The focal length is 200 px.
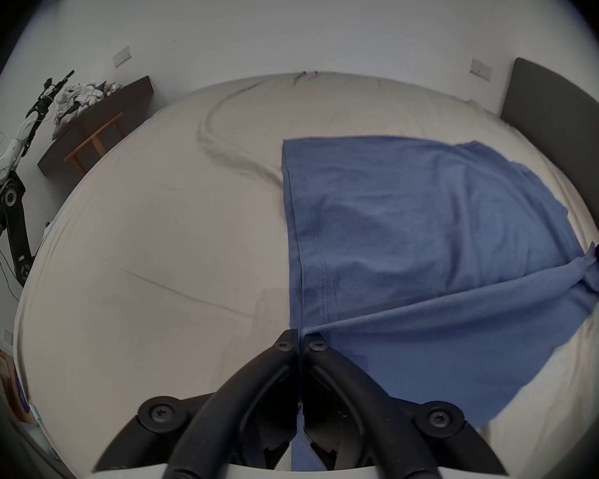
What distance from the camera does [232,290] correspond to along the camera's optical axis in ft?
0.526

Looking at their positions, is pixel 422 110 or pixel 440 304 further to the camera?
pixel 422 110

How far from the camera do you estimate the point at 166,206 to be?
23.5 centimetres

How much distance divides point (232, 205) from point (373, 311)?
183 millimetres

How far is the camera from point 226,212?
8.51 inches

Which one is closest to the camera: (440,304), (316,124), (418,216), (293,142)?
(440,304)

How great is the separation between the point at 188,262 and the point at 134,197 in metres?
0.213

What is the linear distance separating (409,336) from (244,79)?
1214mm

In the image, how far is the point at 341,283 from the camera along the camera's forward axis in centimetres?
16.0

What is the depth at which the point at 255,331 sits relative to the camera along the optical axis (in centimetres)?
14.0

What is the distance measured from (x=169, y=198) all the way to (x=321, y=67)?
3.384 feet

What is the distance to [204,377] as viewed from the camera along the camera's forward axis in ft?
0.387

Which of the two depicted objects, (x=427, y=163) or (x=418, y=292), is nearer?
(x=418, y=292)

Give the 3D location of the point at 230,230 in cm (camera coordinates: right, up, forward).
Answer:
(-7.1, 0.9, 20.0)

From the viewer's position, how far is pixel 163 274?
0.569 feet

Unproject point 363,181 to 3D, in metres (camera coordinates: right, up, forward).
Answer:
(0.077, 0.070, 0.229)

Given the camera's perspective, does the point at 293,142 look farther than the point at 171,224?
Yes

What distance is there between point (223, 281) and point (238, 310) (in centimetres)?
3.1

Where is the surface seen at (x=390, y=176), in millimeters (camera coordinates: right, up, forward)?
(119, 83, 236)

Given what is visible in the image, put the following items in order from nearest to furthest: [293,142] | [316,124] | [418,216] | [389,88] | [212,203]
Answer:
[418,216], [212,203], [293,142], [316,124], [389,88]

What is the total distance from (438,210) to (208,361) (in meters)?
0.280

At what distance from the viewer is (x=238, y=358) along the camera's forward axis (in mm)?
127

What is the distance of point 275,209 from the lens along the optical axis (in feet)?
0.696
